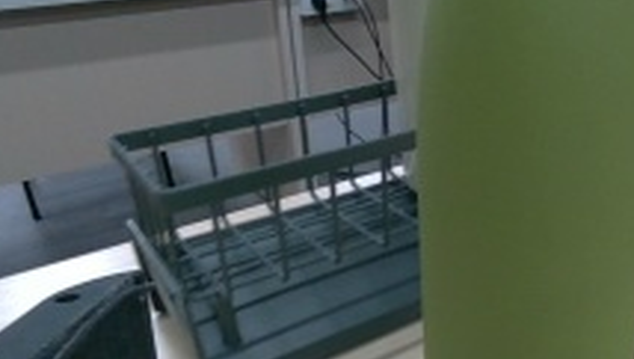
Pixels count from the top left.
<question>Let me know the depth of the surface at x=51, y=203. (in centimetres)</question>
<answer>~225.5 cm.</answer>
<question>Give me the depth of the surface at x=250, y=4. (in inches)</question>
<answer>~63.1 in.</answer>
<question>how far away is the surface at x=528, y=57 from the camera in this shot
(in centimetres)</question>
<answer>~14.1 cm.</answer>
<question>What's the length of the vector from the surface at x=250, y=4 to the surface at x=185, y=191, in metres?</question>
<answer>~1.413 m.</answer>
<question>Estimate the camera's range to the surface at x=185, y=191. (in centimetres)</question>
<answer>~25.4 cm.</answer>
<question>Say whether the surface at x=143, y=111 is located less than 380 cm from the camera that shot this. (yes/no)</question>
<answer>Yes.</answer>
